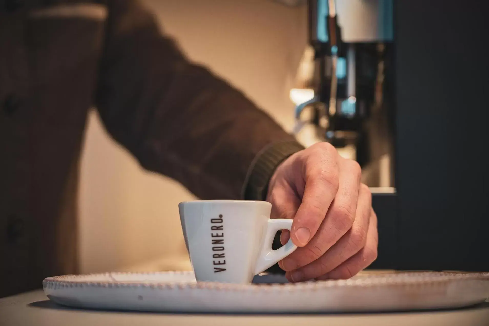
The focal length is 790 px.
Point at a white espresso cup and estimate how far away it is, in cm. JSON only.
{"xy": [231, 239], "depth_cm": 51.8}
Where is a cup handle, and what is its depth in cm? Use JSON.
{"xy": [267, 242], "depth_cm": 54.7}
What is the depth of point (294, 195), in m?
0.681
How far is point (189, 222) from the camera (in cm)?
52.3
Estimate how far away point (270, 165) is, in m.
0.790
